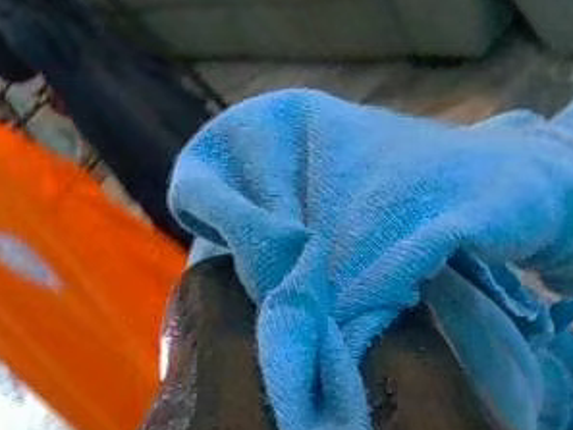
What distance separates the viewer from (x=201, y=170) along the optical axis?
0.095 m

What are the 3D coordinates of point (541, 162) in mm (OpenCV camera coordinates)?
(31, -6, 95)

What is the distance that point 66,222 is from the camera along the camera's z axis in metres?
0.650

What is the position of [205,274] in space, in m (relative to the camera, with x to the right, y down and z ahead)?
(-0.009, 0.007, 0.086)

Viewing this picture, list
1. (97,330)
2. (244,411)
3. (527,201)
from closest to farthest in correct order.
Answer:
1. (244,411)
2. (527,201)
3. (97,330)

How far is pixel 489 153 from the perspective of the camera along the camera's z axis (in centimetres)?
9.5

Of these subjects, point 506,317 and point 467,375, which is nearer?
point 467,375

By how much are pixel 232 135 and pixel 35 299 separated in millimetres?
660

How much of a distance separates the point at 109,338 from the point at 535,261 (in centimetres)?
65.5

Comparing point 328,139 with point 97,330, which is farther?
point 97,330

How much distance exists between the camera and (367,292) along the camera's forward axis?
7.8cm

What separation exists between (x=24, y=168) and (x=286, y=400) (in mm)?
613

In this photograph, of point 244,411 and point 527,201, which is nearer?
point 244,411

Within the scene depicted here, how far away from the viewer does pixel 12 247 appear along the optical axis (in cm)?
67.4

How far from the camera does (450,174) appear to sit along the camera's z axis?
8.9cm

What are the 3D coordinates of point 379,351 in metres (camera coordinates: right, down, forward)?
(0.009, 0.013, 0.073)

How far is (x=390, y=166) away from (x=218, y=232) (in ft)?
0.069

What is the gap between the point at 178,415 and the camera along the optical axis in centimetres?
6.3

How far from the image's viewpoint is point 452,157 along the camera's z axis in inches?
3.64

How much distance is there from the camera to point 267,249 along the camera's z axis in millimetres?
81

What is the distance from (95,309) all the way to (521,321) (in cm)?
61.6

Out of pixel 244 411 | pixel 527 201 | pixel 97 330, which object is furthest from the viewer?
pixel 97 330

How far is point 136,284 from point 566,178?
612 millimetres
